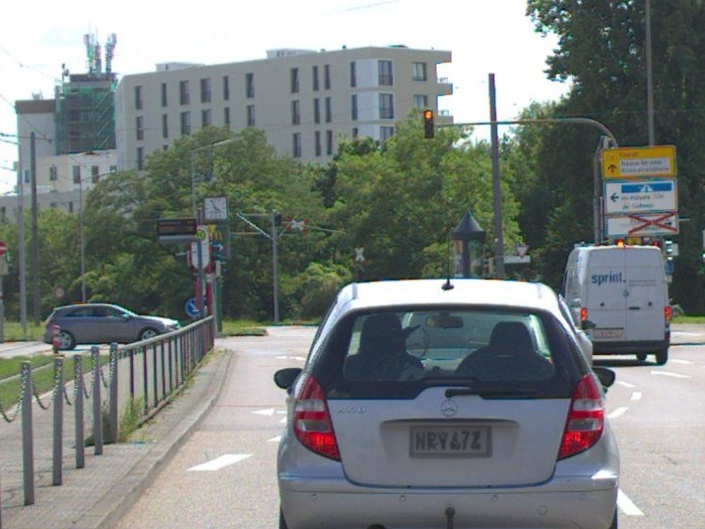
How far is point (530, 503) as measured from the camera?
15939 mm

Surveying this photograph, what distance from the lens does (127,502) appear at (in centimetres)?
2170

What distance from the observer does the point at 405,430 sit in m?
16.0

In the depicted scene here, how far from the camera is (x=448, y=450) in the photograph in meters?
16.0

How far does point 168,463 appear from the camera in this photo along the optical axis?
87.2 feet

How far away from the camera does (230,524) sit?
69.1 ft

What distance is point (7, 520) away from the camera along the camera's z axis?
19.8 metres

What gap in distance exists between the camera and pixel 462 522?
15929 millimetres

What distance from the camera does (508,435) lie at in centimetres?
1602
